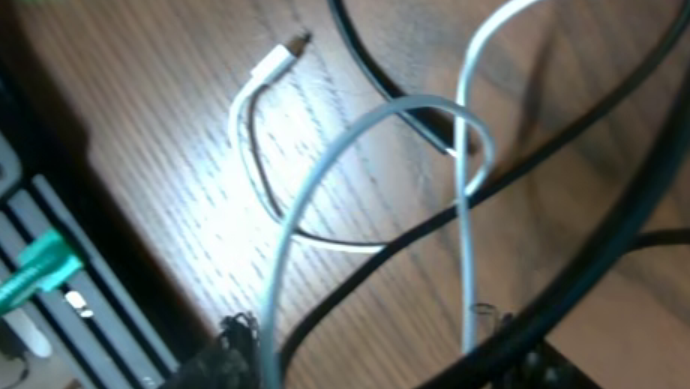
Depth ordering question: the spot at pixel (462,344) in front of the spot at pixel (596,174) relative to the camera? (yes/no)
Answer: No
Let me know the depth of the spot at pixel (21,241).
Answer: About 234 mm
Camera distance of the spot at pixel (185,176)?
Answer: About 227 mm
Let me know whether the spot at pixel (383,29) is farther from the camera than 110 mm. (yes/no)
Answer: Yes
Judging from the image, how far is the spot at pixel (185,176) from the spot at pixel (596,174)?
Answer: About 175 mm
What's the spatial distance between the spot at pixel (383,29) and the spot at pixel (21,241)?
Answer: About 193 mm
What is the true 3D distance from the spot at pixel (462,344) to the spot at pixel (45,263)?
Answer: About 192 mm
